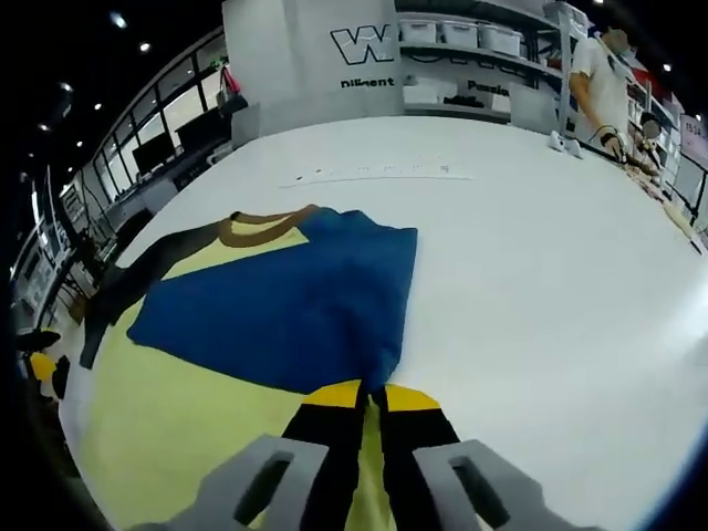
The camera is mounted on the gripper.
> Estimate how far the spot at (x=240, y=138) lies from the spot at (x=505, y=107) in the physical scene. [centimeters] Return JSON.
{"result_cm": 238.0}
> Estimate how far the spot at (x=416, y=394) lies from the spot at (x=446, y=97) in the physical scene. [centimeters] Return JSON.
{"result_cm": 219.8}
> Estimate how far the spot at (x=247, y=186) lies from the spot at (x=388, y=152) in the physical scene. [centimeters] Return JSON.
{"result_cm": 27.1}
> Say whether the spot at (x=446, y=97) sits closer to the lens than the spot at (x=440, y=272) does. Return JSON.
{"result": false}
